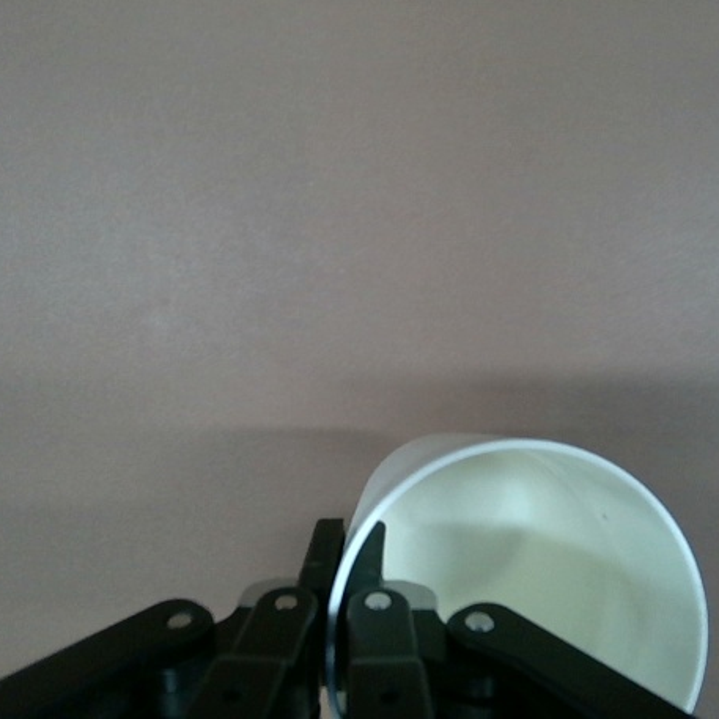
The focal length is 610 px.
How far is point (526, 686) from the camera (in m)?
0.095
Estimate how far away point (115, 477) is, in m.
0.241
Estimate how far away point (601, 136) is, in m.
0.241
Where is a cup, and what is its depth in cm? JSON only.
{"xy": [532, 526], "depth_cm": 19.8}
